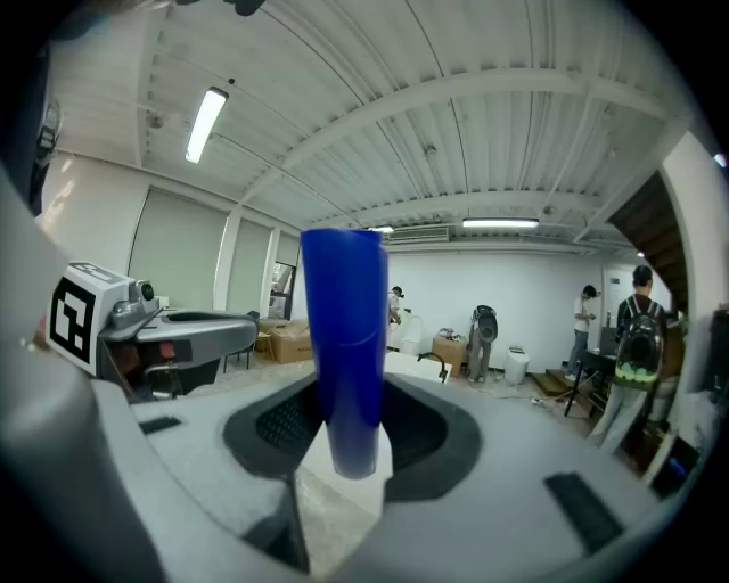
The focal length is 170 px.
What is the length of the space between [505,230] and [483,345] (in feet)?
7.378

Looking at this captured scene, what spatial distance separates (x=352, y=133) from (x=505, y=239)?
334.5cm

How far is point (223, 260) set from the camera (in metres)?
2.492

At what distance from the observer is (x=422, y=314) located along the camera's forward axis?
363.3 cm

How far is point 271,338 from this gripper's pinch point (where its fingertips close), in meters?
2.825

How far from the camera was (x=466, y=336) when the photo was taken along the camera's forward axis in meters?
3.068

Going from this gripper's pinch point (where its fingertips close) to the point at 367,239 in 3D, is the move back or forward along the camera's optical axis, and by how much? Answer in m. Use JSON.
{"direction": "back", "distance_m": 0.050}

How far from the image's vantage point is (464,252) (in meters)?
3.282

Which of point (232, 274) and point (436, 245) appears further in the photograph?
point (436, 245)

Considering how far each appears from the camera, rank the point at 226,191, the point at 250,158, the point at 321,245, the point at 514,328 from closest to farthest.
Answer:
the point at 321,245
the point at 250,158
the point at 226,191
the point at 514,328

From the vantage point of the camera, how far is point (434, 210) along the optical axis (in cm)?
227.8

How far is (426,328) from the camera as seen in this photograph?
353.5cm

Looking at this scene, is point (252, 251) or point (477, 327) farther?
point (252, 251)

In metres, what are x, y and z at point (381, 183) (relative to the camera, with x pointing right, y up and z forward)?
(0.289, 1.484, 2.161)

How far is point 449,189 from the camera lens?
2.011 metres

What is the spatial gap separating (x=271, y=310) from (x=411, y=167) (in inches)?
148.75

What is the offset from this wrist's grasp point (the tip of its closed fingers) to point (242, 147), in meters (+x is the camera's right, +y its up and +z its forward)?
(-1.287, 1.615, 1.210)

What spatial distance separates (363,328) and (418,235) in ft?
11.313

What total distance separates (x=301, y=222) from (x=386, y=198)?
197.2cm

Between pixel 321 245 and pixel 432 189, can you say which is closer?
pixel 321 245

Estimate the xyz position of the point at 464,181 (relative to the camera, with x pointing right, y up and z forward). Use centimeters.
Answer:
(133.5, 139.6, 178.8)

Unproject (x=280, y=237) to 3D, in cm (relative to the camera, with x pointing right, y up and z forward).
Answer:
(-175.4, 116.0, 349.3)

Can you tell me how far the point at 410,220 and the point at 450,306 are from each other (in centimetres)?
193.7

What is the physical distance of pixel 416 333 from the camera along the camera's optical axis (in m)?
3.415

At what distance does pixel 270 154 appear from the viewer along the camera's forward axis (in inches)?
64.13

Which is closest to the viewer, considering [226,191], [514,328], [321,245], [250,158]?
[321,245]

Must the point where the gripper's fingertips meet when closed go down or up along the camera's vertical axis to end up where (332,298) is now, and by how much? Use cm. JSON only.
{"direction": "up", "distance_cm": 5.0}
